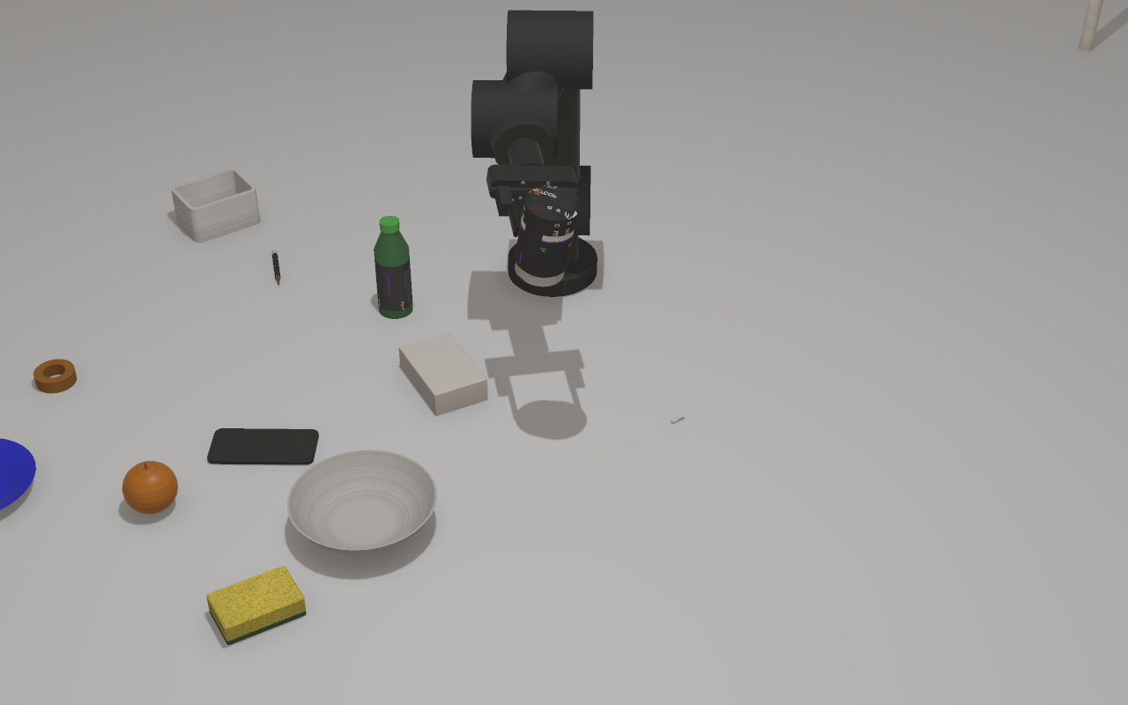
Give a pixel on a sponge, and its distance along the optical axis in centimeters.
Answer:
[256,604], 185.8 centimeters

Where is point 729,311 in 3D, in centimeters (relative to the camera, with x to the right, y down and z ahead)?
(25.8, -6.4, 240.8)

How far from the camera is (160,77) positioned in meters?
3.045

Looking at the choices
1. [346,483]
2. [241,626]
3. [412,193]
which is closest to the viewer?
[241,626]

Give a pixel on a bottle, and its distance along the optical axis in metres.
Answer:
(392, 270), 2.336 metres

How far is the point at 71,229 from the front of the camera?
259.4 centimetres

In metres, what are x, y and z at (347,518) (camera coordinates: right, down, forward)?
(-0.283, 0.217, 2.020)

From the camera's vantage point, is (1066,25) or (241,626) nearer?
(241,626)

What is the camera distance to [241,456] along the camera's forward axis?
2112 mm

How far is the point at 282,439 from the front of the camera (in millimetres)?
2143

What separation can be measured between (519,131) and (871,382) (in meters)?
0.640

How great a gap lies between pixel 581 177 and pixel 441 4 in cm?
111.3

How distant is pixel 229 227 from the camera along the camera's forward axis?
257.9cm

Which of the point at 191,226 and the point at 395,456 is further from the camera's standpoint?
the point at 191,226

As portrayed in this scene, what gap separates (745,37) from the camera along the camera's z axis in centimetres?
320.1

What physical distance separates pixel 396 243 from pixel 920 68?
1.300m

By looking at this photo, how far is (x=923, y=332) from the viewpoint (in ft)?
7.757

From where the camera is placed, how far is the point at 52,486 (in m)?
2.074

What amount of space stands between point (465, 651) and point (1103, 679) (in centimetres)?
75.1
